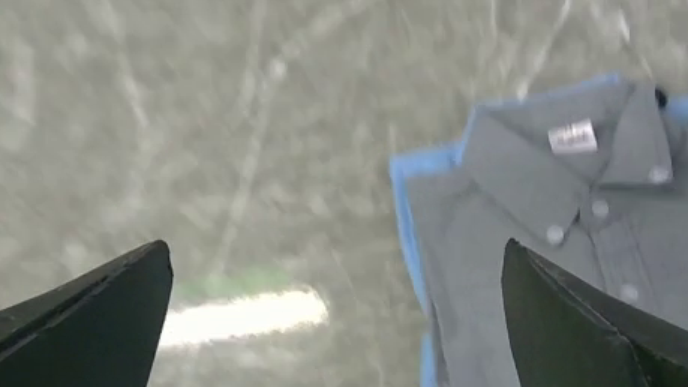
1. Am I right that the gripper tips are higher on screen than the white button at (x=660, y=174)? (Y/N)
N
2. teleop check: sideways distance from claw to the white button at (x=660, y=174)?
right by 20.7 centimetres
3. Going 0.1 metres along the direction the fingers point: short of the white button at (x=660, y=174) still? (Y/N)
Y
